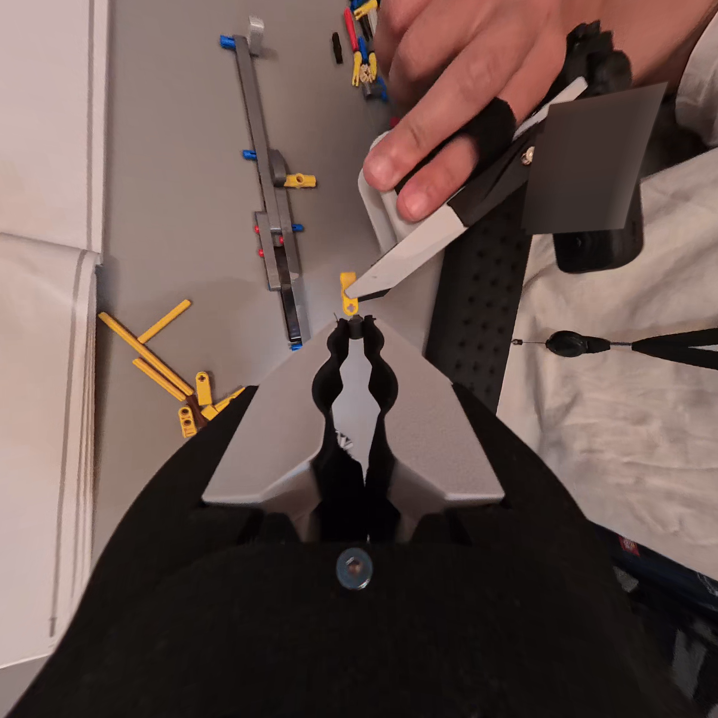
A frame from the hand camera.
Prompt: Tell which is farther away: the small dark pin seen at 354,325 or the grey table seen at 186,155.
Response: The grey table

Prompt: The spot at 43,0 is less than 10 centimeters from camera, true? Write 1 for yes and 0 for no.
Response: 0

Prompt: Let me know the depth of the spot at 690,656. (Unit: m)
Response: About 1.249 meters

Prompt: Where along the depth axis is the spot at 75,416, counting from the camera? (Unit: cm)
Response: About 18.0 centimeters

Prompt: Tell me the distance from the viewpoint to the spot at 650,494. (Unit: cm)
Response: About 28.0 centimeters

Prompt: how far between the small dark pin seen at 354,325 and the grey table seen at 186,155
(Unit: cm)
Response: About 16.8 centimeters

